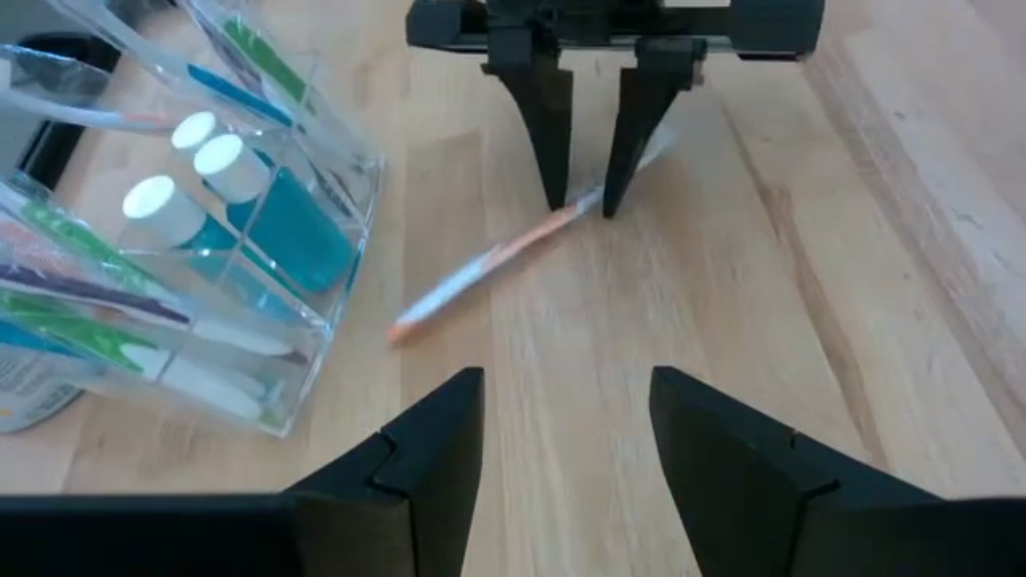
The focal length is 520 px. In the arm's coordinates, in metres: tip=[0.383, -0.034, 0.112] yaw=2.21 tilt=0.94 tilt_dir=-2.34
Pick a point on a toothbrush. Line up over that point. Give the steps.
Toothbrush: pixel (504, 250)
Spot straight below the gripper: (608, 497)
Offset right in the picture ≈ -0.042 m
Offset up in the picture ≈ 0.122 m
Picture right, in the arm's axes = (cos(yaw), sin(yaw)) = (cos(2.21), sin(2.21)) = (-0.597, 0.803)
Picture up, in the arm's axes = (-sin(yaw), cos(yaw)) = (-0.803, -0.597)
Move = offset right × picture right + offset up × picture up = -0.042 × (-0.597, 0.803) + 0.122 × (-0.803, -0.597) = (-0.073, -0.107) m
New position = tip + move = (0.383, -0.034) + (-0.073, -0.107) = (0.310, -0.141) m
Length of the move = √((-0.073)² + (-0.107)²) = 0.130 m
Lined up before moving (within 0.02 m)? 0.130 ≥ 0.02, so no
